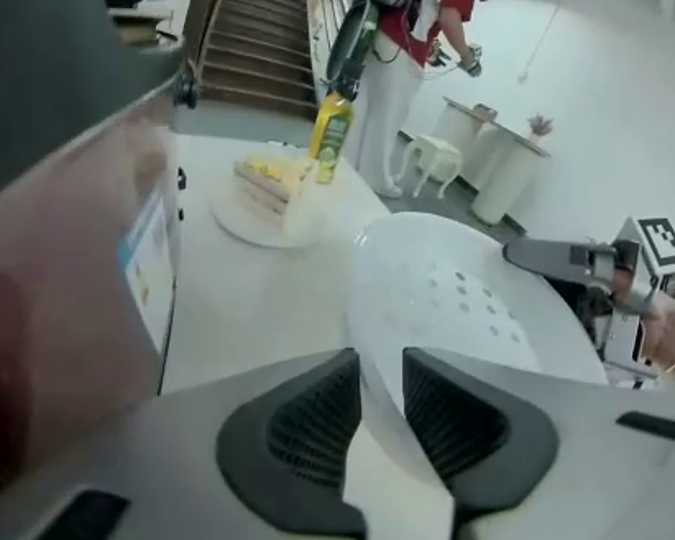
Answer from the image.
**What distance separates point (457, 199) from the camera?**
2.07 m

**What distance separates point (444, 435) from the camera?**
0.08 m

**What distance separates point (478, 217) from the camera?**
1.90 m

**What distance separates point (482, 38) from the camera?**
1.63 m

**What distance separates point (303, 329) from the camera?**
0.23 m

